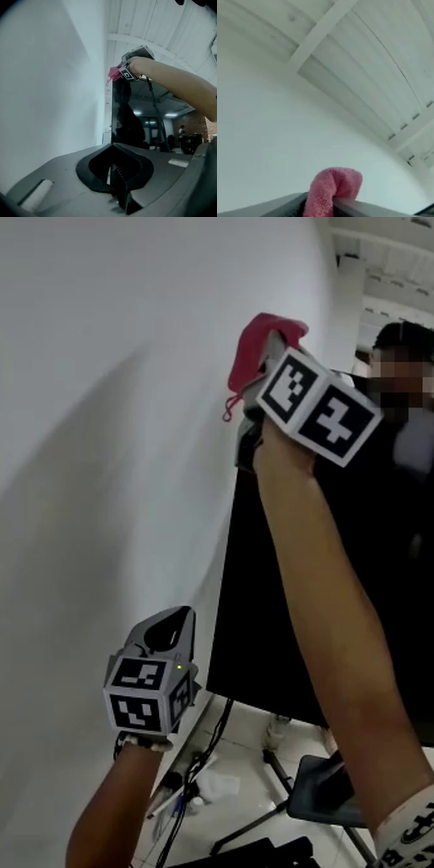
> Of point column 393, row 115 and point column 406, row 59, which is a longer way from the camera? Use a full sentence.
When point column 393, row 115 and point column 406, row 59 are compared by camera distance, the farther is point column 393, row 115.
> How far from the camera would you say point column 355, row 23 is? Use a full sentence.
Measured from the camera, point column 355, row 23 is 1.0 metres away.
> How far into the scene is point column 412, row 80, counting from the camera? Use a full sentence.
The camera is separated from point column 412, row 80 by 1.3 metres.
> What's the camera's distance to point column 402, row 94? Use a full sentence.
The image puts point column 402, row 94 at a depth of 1.4 metres.
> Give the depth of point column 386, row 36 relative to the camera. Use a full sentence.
Point column 386, row 36 lies at roughly 1.1 metres from the camera.
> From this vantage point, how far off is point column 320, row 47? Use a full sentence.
The estimated depth of point column 320, row 47 from the camera is 1.1 metres.
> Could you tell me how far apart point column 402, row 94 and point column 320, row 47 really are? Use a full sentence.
distance from point column 402, row 94 to point column 320, row 47 is roughly 1.0 metres
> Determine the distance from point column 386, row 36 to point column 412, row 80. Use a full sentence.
Between point column 386, row 36 and point column 412, row 80, the distance is 0.6 metres.
